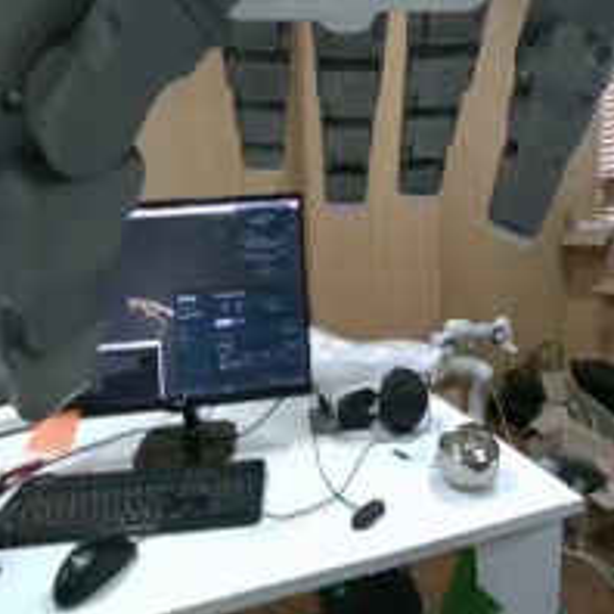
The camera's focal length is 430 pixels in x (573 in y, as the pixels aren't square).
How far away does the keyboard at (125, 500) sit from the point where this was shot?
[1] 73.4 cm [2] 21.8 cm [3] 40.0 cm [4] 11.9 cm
[1] 73.4 cm
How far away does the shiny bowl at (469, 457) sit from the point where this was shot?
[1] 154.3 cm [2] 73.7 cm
[2] 73.7 cm
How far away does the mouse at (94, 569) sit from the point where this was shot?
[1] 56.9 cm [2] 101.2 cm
[1] 56.9 cm
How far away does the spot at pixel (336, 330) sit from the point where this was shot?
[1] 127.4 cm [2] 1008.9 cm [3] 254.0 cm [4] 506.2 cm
[3] 254.0 cm
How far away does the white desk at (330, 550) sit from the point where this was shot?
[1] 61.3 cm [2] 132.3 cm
[1] 61.3 cm
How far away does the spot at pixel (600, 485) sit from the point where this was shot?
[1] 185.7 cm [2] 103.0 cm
[1] 185.7 cm
